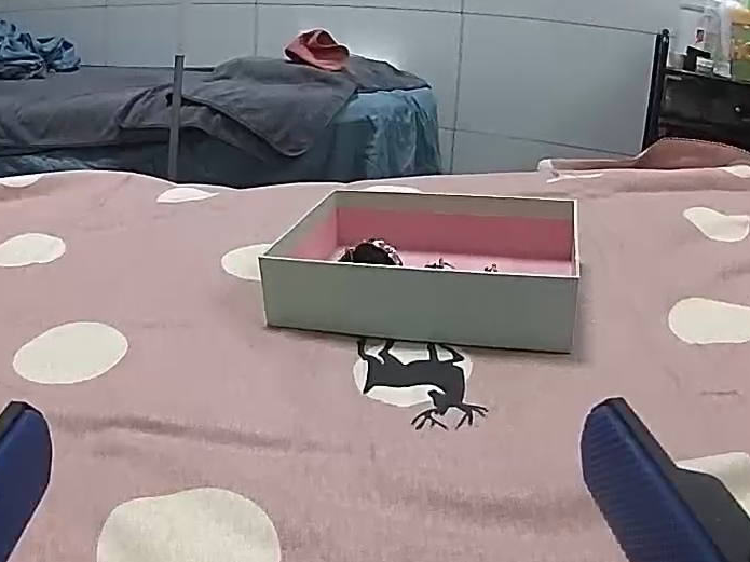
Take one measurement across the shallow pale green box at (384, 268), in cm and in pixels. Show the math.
Physical size ≈ 19.6 cm
Opposite edges: (259, 264), (579, 276)
Size in pixels = √((579 − 259)² + (276 − 264)²) = 320 px
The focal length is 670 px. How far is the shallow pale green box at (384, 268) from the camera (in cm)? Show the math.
Distance from the camera = focal length × physical size / size in pixels = 670 × 19.6 / 320 = 41.0 cm
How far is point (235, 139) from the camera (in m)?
1.101
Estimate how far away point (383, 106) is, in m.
1.214
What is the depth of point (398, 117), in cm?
124.7
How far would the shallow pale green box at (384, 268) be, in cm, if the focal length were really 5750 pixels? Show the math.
Distance from the camera = focal length × physical size / size in pixels = 5750 × 19.6 / 320 = 352.2 cm
